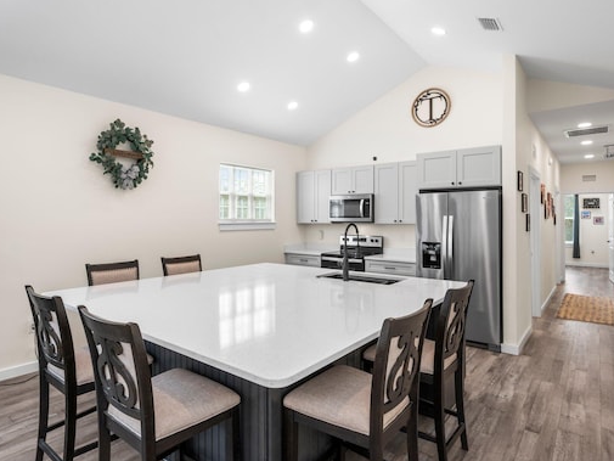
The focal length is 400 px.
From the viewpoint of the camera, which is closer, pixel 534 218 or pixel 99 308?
pixel 99 308

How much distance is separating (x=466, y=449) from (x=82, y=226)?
11.9ft

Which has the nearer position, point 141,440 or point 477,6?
point 141,440

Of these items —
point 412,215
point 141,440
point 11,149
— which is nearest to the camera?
point 141,440

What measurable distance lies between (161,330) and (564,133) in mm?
6099

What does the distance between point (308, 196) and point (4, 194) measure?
13.2ft

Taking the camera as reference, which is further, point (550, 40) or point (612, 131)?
point (612, 131)

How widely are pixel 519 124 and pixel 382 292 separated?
9.37ft

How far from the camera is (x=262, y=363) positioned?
52.0 inches

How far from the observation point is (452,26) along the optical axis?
3697 mm

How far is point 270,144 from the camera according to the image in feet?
19.5

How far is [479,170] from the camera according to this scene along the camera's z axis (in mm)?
4365

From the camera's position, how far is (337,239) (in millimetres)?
6320

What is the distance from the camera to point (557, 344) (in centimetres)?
455

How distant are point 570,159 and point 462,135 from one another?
465 centimetres

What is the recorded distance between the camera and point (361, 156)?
6.01 meters

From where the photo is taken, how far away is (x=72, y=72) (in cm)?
340

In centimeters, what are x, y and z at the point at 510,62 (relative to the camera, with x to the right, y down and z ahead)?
(200, -167, 408)

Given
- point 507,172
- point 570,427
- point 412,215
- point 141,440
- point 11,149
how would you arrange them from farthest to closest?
point 412,215, point 507,172, point 11,149, point 570,427, point 141,440

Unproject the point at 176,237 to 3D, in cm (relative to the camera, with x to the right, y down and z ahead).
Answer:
(-156, 9, 464)

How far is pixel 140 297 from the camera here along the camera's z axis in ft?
7.77

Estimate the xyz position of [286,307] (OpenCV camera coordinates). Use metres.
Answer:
(-0.12, 0.41, 2.12)

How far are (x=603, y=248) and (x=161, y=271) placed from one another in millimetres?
11696
